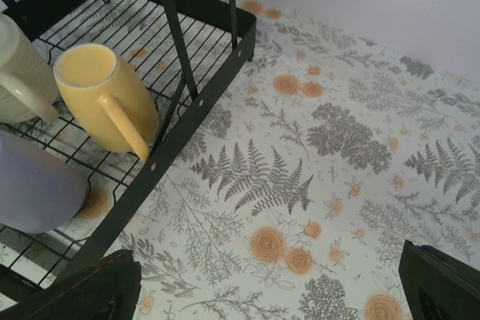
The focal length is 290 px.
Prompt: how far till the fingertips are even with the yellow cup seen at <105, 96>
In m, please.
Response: 0.19

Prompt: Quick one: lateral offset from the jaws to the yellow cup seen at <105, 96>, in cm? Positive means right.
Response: -16

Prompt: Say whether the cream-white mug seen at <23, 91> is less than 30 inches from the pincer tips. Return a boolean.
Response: True

